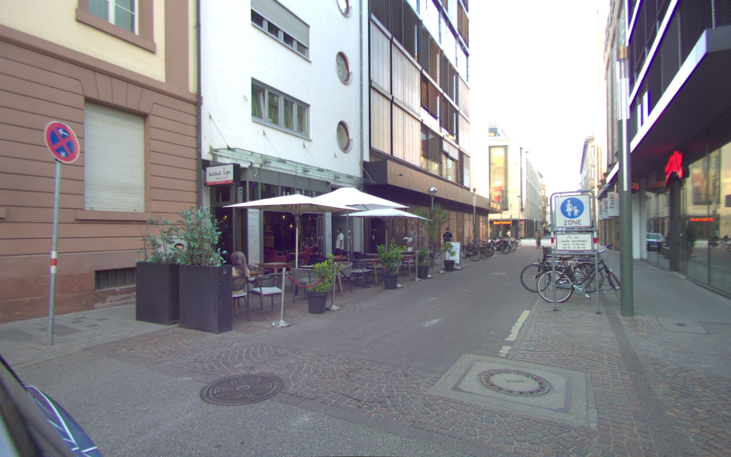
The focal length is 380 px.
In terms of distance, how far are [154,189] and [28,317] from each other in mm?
3277

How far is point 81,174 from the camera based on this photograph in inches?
289

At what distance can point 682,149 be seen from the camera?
1082 cm

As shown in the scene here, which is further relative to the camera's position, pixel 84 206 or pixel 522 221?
pixel 522 221

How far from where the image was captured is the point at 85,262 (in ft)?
24.1

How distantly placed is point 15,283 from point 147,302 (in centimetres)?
234

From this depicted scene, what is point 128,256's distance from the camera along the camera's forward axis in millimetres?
8073

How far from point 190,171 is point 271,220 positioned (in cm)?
1013

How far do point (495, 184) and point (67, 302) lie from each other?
6811 centimetres

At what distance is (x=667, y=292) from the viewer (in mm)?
8658

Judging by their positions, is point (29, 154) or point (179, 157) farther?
point (179, 157)

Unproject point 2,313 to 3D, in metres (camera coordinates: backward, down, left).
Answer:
(-6.29, 1.39, 5.91)

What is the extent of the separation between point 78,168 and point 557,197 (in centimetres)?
908

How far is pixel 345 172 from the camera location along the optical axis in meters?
16.0

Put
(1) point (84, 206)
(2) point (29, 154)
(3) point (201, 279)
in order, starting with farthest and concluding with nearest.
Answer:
(1) point (84, 206) → (2) point (29, 154) → (3) point (201, 279)

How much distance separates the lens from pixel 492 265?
18378 millimetres

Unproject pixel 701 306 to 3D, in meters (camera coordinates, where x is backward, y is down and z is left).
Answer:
(-7.02, 1.42, -6.32)

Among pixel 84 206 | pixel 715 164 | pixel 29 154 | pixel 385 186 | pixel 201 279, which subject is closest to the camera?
pixel 201 279

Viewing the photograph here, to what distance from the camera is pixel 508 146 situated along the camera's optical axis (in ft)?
221

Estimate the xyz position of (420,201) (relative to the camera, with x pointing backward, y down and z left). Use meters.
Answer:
(-23.71, -1.54, -3.79)

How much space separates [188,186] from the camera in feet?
30.8

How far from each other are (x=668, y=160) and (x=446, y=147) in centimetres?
1587

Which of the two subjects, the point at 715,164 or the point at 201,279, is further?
the point at 715,164
